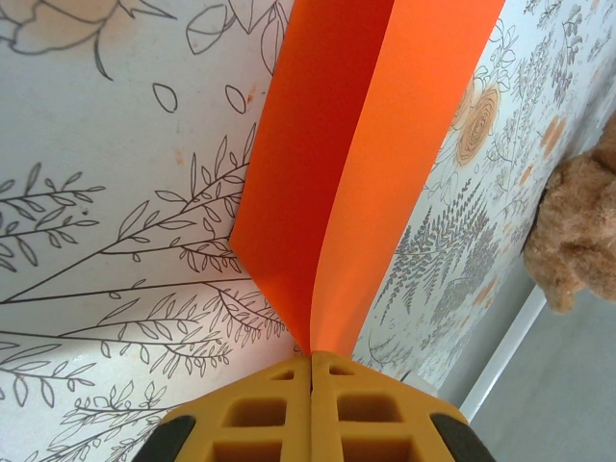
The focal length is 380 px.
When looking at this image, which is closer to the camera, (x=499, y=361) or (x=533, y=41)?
(x=533, y=41)

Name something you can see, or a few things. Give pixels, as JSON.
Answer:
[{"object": "paper", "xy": [356, 174]}]

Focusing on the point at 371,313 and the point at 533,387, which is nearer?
the point at 371,313

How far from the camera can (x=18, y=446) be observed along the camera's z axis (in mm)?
80

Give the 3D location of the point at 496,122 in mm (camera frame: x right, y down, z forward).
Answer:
(104, -59, 204)

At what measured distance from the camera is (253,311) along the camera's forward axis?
12.1 cm

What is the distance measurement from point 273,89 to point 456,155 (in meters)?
0.13

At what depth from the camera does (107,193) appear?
68 millimetres

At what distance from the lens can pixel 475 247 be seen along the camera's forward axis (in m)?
0.32

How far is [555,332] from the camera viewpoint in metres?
0.60

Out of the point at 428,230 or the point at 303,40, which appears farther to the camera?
the point at 428,230

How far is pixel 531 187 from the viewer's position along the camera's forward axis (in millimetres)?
373

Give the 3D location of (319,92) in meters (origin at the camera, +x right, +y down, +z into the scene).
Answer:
(0.003, -0.029, 0.079)

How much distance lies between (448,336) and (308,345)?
1.266 ft

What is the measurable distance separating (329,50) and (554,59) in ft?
0.74

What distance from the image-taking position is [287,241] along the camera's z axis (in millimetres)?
89

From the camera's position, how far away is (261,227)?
0.09m

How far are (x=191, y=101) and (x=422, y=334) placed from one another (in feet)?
1.00
